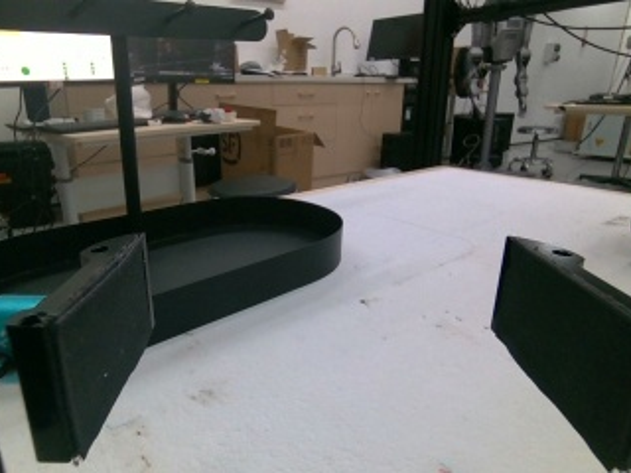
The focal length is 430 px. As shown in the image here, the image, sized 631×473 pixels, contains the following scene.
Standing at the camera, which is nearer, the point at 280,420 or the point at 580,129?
the point at 280,420

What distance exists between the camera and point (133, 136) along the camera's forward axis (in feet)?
1.076

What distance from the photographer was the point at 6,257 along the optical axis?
0.296 m

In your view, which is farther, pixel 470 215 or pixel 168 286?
pixel 470 215

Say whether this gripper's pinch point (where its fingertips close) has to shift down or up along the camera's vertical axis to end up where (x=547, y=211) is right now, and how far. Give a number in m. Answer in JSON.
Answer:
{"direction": "up", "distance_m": 0.036}

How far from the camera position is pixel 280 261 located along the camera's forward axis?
11.10 inches

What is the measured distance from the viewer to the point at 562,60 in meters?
4.209

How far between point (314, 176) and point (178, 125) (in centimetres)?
165.3

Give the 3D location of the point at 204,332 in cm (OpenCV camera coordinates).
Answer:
(-6.6, 5.6, 24.6)

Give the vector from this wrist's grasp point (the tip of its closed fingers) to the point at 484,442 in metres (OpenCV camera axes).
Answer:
(0.068, 0.076, 0.064)

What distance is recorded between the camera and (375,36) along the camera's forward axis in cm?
339.1

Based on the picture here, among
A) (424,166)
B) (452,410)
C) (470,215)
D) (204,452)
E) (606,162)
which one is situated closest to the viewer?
(204,452)

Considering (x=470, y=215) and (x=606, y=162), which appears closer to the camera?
(x=470, y=215)

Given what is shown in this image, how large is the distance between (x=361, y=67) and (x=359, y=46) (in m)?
0.165

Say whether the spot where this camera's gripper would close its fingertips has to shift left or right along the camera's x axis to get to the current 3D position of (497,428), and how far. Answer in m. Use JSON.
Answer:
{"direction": "right", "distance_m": 0.076}

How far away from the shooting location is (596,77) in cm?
417.1

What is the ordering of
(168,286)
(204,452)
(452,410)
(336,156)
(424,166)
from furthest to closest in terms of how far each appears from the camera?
1. (336,156)
2. (424,166)
3. (168,286)
4. (452,410)
5. (204,452)

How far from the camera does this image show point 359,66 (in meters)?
3.488

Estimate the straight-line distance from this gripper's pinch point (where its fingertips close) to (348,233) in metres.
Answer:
0.311

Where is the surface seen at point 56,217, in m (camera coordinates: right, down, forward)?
(-1.511, -0.109, 2.365)

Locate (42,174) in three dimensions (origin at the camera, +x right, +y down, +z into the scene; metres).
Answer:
(-1.518, -0.345, 2.248)

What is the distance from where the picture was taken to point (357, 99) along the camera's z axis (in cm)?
325.3

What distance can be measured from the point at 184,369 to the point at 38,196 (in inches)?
100.49

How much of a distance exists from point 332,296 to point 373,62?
11.697 ft

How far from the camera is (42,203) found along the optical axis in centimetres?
228.6

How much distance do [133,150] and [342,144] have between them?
3031 mm

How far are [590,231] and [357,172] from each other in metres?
3.056
